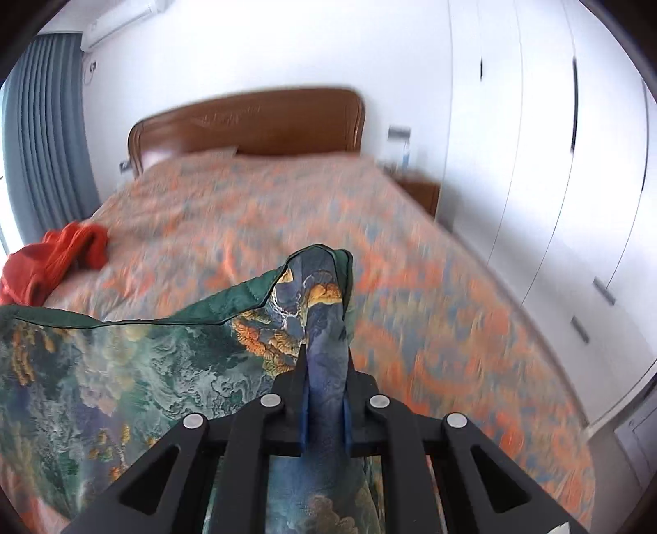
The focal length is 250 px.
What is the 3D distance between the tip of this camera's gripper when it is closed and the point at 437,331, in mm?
282

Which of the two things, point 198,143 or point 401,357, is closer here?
point 401,357

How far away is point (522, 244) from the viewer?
1.170 m

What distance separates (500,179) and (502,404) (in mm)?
1630

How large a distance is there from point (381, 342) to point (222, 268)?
343 millimetres

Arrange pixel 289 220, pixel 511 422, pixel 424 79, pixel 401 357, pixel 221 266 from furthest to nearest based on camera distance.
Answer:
1. pixel 424 79
2. pixel 289 220
3. pixel 221 266
4. pixel 401 357
5. pixel 511 422

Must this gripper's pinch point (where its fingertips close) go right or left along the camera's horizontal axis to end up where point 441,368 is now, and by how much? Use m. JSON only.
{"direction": "right", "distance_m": 0.153}

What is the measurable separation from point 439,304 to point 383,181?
80.1 cm

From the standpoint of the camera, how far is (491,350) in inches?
12.10

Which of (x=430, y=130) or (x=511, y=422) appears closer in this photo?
(x=511, y=422)

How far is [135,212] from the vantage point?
2.751 ft

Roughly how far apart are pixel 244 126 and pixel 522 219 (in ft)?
6.288

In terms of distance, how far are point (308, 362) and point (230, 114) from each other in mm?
1900

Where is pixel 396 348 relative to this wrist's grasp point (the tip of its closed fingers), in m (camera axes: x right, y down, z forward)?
(0.099, 0.057, 0.209)

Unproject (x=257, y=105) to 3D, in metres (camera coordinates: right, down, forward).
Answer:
(-0.475, -1.231, 1.398)

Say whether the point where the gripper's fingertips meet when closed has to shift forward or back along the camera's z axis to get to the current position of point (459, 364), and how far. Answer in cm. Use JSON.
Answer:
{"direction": "forward", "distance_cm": 16.9}

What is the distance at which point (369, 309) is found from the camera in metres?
0.403

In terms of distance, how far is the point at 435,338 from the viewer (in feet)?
1.123

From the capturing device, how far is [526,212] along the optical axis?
3.591ft

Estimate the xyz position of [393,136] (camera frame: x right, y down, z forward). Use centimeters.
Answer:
(54.8, -117.0, 173.1)

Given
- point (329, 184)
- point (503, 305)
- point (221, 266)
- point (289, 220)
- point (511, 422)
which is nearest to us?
point (511, 422)

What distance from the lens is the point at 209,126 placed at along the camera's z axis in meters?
1.413

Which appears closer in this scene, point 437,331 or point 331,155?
point 437,331

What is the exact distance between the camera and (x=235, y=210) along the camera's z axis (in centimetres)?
78.6

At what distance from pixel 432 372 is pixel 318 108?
179.4 cm

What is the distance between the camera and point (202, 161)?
1.286 m

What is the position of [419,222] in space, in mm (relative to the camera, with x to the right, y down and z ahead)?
(262, -168, 656)
